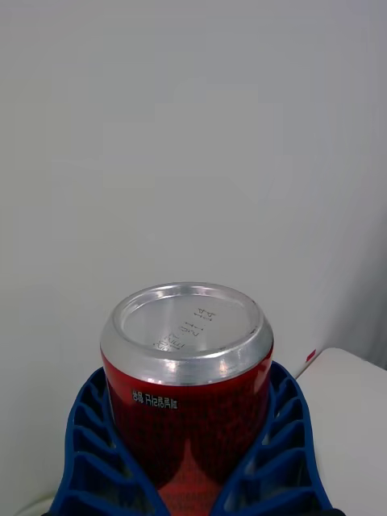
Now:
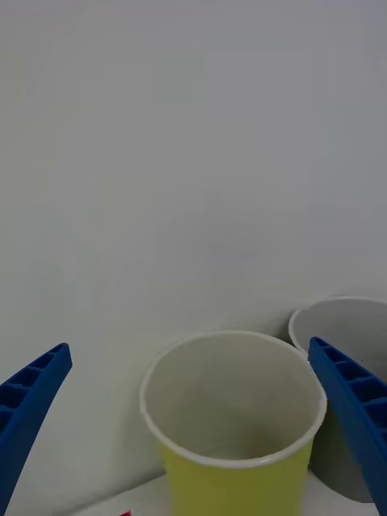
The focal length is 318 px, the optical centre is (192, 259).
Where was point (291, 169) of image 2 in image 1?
[107, 267]
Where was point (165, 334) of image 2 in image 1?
out of view
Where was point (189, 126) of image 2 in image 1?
out of view
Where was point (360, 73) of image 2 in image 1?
[189, 125]
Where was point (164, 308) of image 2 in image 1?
out of view
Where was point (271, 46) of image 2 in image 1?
[32, 93]
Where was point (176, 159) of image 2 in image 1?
out of view
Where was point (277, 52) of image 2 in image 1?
[48, 103]
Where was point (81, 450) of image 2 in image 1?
out of view
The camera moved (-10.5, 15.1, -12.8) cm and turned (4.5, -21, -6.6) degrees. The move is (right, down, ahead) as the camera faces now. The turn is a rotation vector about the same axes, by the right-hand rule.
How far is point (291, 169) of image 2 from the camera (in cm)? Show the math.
Match in image 1: (107, 267)
Lens distortion: small
Without the rotation = (107, 267) rotated by (-4.5, 21, 6.6) degrees = (224, 289)
Parallax in y = 289 - 169 = 120 px
Pixels from centre = 289 - 259 = 30 px
Depth = (focal length * move down - pixels from centre * move ahead) / parallax = (318 * 15.1 - 30 * (-12.8)) / 120 = (4801.8 - (-384)) / 120 = 5185.8 / 120 = 43.2 cm
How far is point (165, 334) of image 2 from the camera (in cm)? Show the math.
Match in image 1: out of view, so can't triangulate
Depth by eye ~ 43.3 cm
